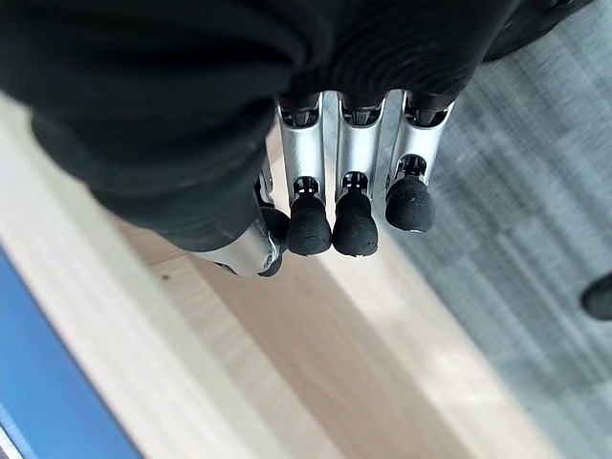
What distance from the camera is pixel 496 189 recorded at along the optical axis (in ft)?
1.64

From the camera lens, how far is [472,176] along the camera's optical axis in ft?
1.67

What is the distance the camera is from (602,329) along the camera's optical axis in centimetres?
49.5

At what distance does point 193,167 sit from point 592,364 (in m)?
0.74

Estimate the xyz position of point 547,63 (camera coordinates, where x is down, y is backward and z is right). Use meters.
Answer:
(-0.262, -0.439, 0.377)

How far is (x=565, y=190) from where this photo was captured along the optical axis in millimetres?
470

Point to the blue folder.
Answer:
[37,403]

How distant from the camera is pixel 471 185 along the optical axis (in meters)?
0.51

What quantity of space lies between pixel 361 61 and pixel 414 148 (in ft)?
0.22

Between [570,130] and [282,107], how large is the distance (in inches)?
21.73

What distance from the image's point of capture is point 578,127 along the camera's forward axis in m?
0.45

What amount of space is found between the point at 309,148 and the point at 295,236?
38 millimetres

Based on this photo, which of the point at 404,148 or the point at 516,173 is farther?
the point at 516,173

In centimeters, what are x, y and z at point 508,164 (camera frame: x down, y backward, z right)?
(-12.5, -48.8, 35.0)

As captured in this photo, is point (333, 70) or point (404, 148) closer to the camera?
point (333, 70)

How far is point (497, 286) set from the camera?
0.53m

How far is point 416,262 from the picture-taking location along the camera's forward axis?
1.798 ft
